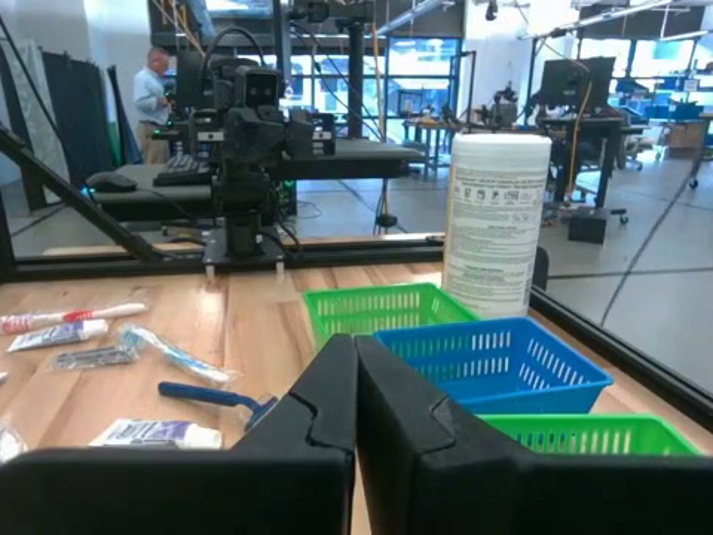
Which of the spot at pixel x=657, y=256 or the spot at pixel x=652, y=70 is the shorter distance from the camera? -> the spot at pixel x=657, y=256
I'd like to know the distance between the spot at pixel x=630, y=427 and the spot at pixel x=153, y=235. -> 0.94 m
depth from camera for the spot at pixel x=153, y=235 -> 1.01 m
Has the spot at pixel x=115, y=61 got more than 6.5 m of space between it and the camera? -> no
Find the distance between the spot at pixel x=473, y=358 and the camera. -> 0.45 m
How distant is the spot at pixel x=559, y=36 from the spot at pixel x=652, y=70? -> 1.05 m
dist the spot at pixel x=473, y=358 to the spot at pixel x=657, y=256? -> 3.88 m
